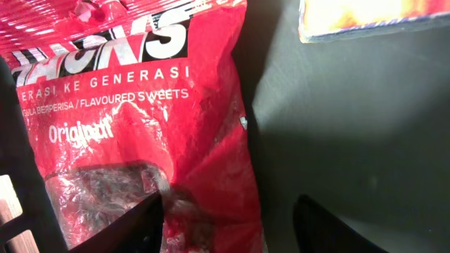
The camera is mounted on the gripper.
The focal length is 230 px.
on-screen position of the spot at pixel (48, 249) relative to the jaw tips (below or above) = below
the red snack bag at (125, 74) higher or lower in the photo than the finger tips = higher
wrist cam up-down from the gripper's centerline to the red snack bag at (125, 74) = 2 inches up
